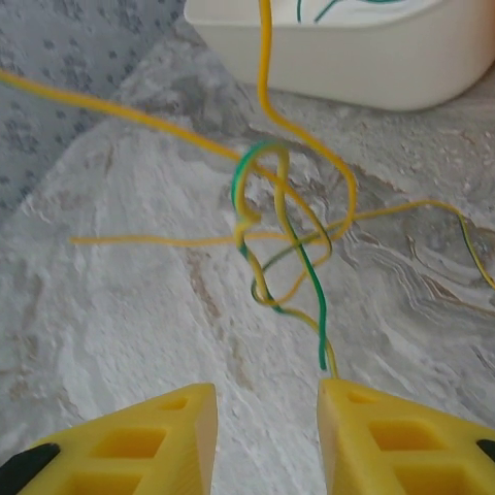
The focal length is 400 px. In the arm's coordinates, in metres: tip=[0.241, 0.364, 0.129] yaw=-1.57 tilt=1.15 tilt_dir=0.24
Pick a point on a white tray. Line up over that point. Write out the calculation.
White tray: pixel (406, 54)
Going straight down, the gripper lands at: (389, 465)
Offset right in the picture: about 0.064 m
Offset up in the picture: about 0.185 m
Picture right, in the arm's axes = (cos(yaw), sin(yaw)) = (cos(-1.57), sin(-1.57)) = (0.001, -1.000)
Picture up, in the arm's axes = (-sin(yaw), cos(yaw)) = (1.000, 0.001)
Move = offset right * picture right + offset up * picture up = 0.064 * (0.001, -1.000) + 0.185 * (1.000, 0.001) = (0.185, -0.064) m
New position = tip + move = (0.241, 0.364) + (0.185, -0.064) = (0.426, 0.300) m
Length of the move = sqrt(0.185^2 + (-0.064)^2) = 0.196 m
Lined up to begin with (within 0.02 m)? 0.196 >= 0.02, so no
